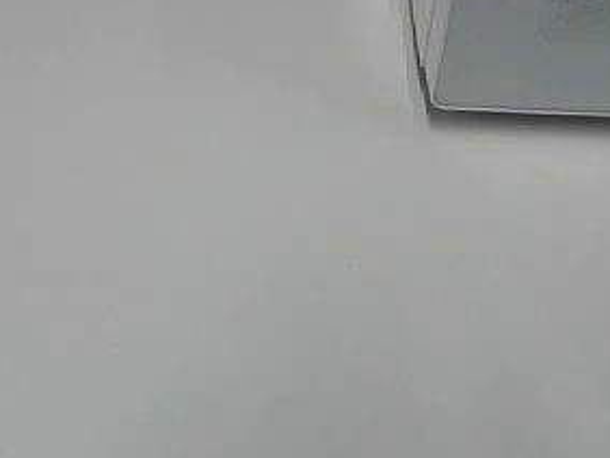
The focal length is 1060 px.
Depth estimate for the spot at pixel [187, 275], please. 46.8 centimeters
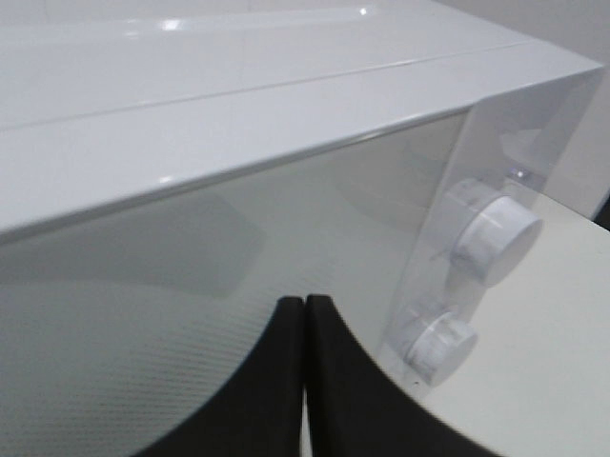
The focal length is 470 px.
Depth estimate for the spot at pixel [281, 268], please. 12.3 centimeters
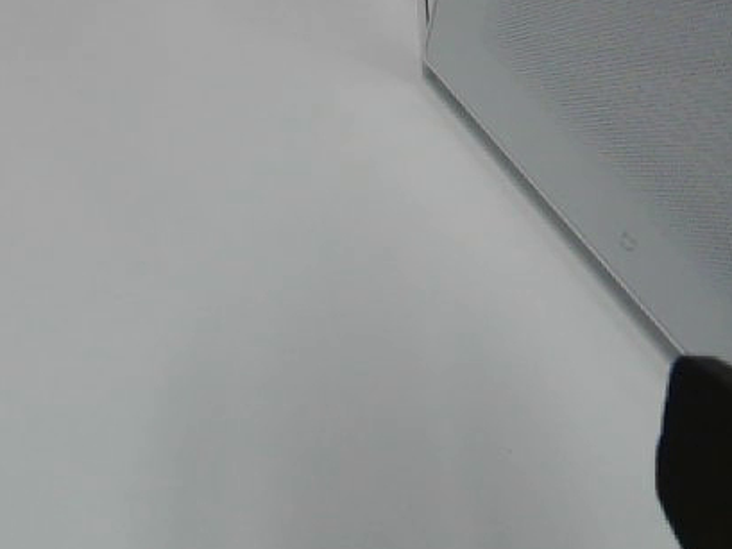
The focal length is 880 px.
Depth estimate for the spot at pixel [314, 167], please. 47.6 centimeters
